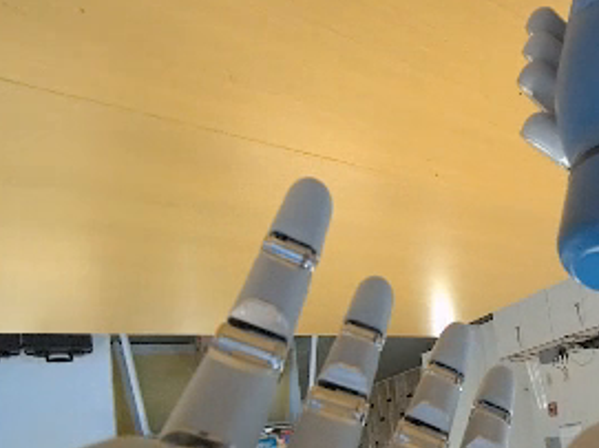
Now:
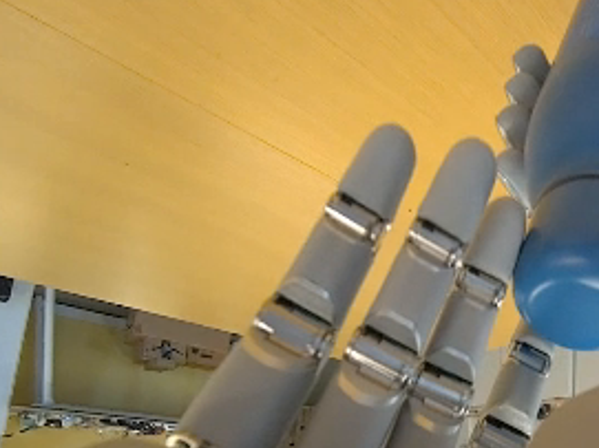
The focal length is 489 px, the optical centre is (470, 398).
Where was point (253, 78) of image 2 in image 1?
[265, 90]
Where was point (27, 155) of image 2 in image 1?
[85, 221]
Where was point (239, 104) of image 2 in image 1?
[258, 120]
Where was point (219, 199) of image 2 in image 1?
[257, 215]
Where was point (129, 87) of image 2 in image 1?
[159, 133]
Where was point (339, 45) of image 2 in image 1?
[339, 32]
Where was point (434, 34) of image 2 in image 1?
out of view
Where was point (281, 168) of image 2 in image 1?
[307, 169]
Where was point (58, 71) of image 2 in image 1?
[96, 137]
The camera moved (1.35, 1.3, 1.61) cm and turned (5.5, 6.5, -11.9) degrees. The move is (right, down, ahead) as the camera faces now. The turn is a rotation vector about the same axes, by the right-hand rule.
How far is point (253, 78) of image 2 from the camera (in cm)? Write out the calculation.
Match in image 1: (265, 90)
Lens distortion: small, but non-square pixels can throw off triangulation
Depth ≈ 57.4 cm
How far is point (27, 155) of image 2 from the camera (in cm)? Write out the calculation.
Match in image 1: (85, 221)
Lens distortion: small, but non-square pixels can throw off triangulation
Depth ≈ 73.4 cm
